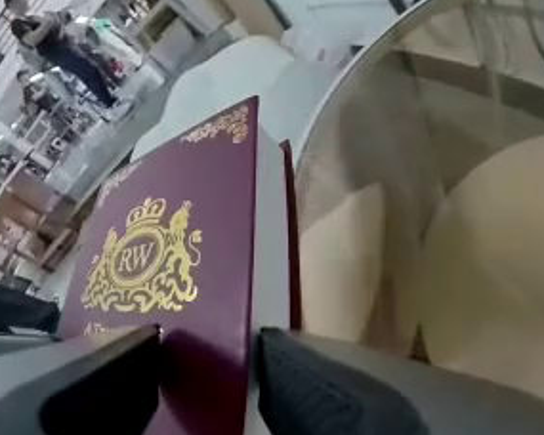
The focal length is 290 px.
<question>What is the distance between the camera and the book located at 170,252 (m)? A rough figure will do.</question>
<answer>~0.11 meters.</answer>
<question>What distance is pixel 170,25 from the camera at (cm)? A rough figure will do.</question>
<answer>~214 centimeters.</answer>
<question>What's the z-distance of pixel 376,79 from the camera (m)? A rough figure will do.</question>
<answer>~0.34 meters.</answer>
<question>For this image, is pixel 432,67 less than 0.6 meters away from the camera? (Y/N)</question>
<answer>Y.</answer>
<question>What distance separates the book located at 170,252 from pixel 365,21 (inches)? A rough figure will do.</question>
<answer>~38 inches.</answer>
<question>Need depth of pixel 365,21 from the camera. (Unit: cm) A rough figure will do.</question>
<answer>~79 centimeters.</answer>
